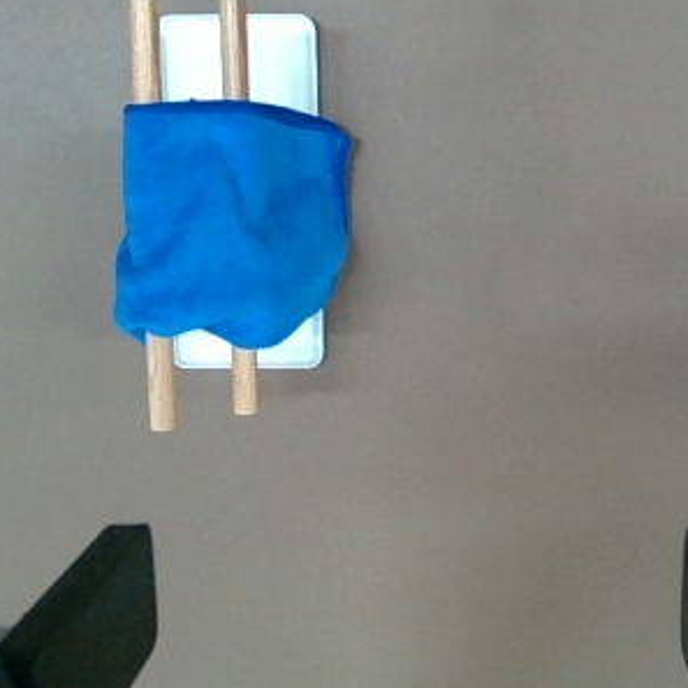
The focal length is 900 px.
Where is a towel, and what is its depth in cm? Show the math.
Position in the image: (232, 246)
Endpoints: (228, 338), (240, 100)
Size in the image = sqrt((240 - 228)^2 + (338 - 100)^2) = 238 px
Physical size: about 13.4 cm
Distance = focal length * physical size / size in the image = 900 * 13.4 / 238 = 50.7 cm
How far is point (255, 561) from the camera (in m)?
0.654
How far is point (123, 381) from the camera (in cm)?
63.7
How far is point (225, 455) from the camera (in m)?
0.644
